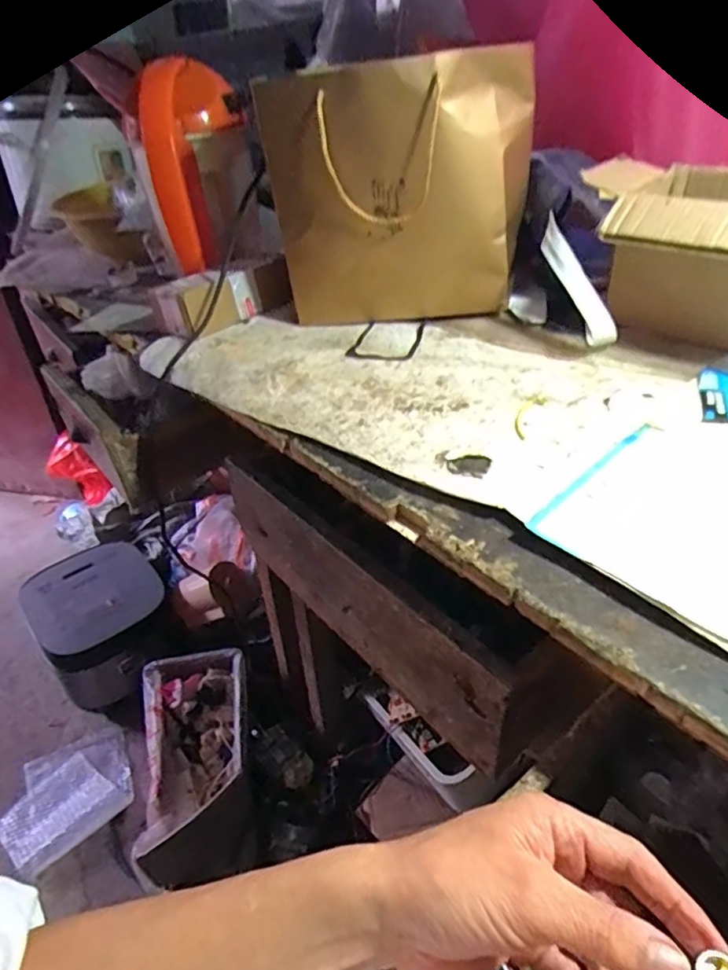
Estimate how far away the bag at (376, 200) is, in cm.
67.2
